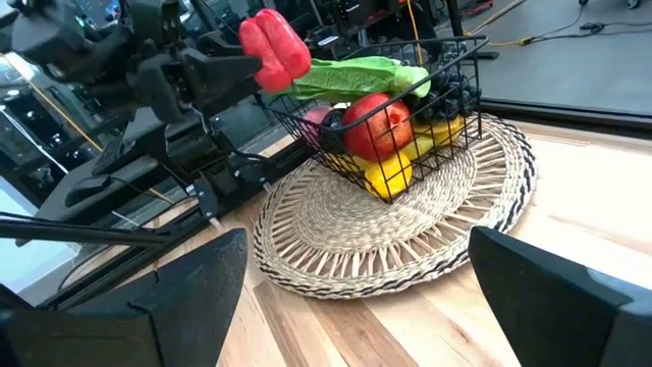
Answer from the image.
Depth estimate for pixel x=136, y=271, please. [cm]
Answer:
53.9 cm.
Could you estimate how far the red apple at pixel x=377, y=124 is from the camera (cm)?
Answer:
35.4 cm.
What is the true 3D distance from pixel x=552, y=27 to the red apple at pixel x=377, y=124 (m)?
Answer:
3.258 m.
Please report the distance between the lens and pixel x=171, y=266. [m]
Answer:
0.076 m.
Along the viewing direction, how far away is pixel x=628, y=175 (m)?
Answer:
0.299 m.
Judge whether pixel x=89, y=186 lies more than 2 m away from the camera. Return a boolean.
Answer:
False
